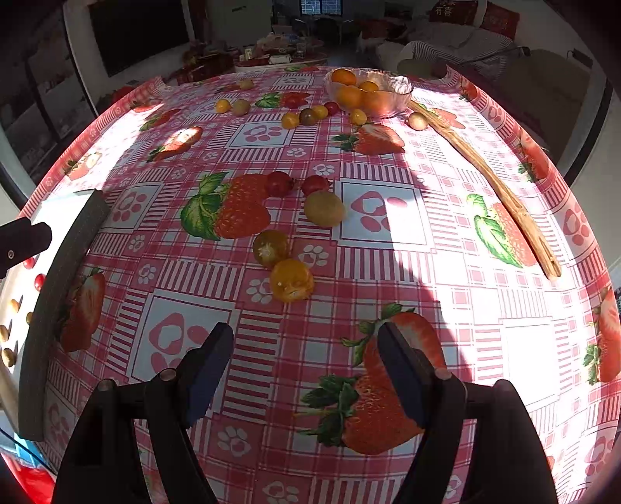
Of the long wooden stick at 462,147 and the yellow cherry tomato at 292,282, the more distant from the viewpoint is the long wooden stick.
